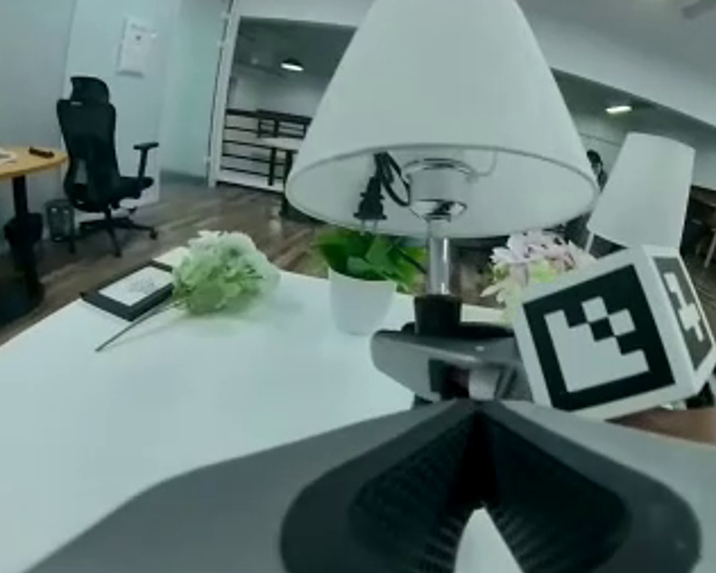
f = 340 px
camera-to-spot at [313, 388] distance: 0.409 m
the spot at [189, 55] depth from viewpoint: 3.202 m
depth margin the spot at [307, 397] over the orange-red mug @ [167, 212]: not found
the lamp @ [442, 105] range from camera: 0.130 m
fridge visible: no
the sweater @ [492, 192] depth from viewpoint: can't see any sweater
